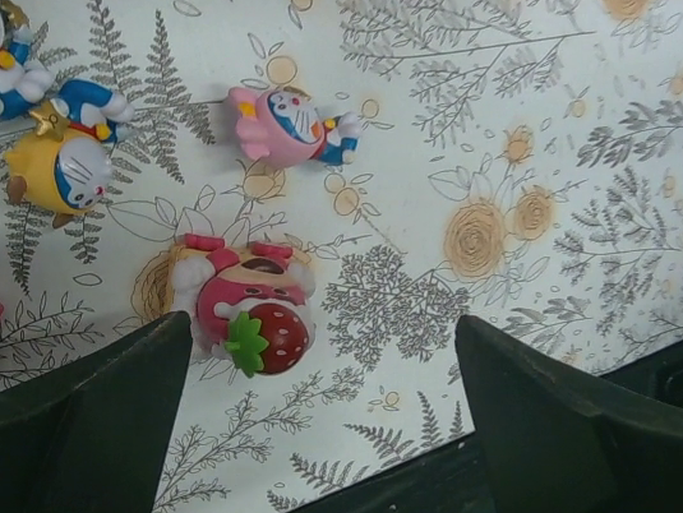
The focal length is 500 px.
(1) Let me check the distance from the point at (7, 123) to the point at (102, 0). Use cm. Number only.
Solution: 5.3
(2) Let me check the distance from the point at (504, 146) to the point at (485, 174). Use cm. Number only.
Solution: 1.8
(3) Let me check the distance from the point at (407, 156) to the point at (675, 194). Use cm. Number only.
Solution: 21.1
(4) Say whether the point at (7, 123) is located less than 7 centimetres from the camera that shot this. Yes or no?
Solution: No
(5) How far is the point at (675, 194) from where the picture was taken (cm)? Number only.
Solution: 33.0
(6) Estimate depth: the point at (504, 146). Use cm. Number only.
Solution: 25.9
